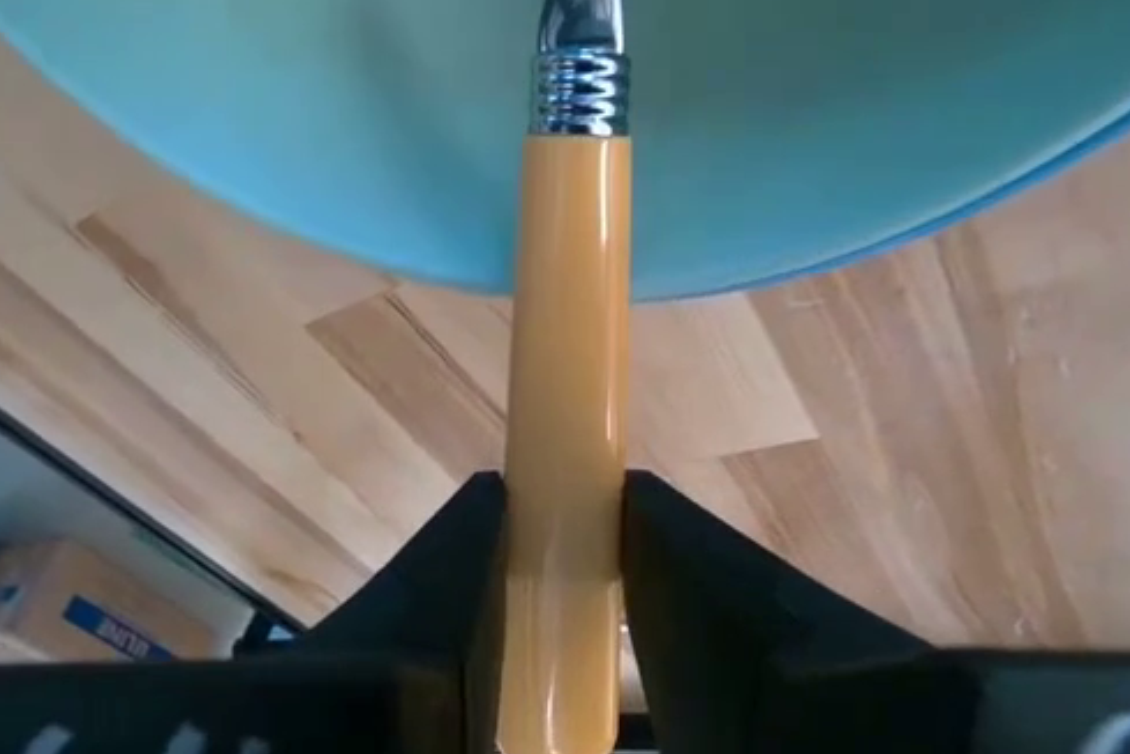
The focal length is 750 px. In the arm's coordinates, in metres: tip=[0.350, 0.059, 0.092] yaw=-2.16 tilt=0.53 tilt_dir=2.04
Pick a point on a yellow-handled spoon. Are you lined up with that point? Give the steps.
Yellow-handled spoon: pixel (569, 318)
Where the gripper would land: (569, 504)
Gap right in the picture ≈ -0.004 m
Gap up in the picture ≈ 0.027 m
Picture right, in the arm's axes = (cos(yaw), sin(yaw)) = (cos(-2.16), sin(-2.16)) = (-0.556, -0.831)
Picture up, in the arm's axes = (-sin(yaw), cos(yaw)) = (0.831, -0.556)
Move = gap right · picture right + gap up · picture up = -0.004 · (-0.556, -0.831) + 0.027 · (0.831, -0.556) = (0.025, -0.012) m
Target = tip + move = (0.350, 0.059) + (0.025, -0.012) = (0.375, 0.047) m
Distance to move = √(0.025² + (-0.012)²) = 0.028 m
Lined up (within 0.02 m)? 0.028 ≥ 0.02, so no
